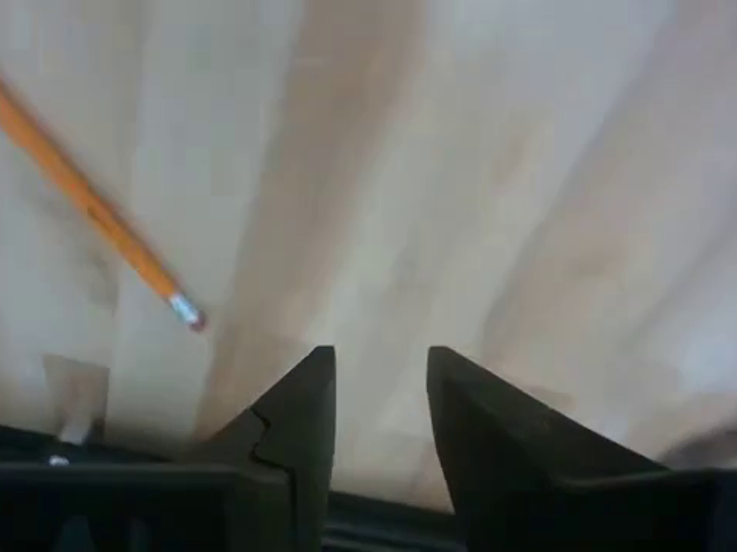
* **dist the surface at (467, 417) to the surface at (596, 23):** 5.7 in
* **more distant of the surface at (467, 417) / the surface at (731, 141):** the surface at (731, 141)
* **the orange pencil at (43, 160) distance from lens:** 6.8 in
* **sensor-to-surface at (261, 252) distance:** 7.9 in
